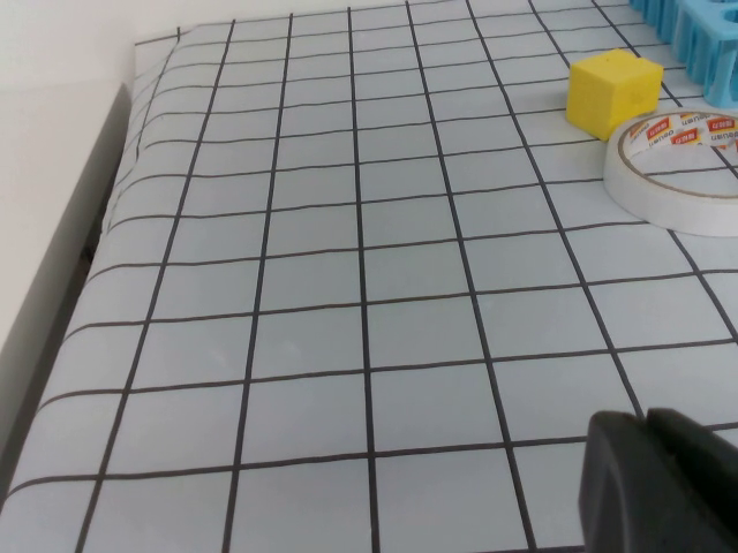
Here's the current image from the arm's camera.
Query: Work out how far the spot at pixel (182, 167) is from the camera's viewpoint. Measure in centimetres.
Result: 42.8 cm
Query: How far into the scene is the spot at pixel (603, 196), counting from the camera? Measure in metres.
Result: 0.368 m
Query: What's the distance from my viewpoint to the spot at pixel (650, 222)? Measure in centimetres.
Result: 34.7 cm
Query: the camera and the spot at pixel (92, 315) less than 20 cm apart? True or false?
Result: false
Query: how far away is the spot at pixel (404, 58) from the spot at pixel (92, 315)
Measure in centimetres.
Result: 31.1 cm
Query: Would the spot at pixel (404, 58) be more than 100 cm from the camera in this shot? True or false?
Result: false
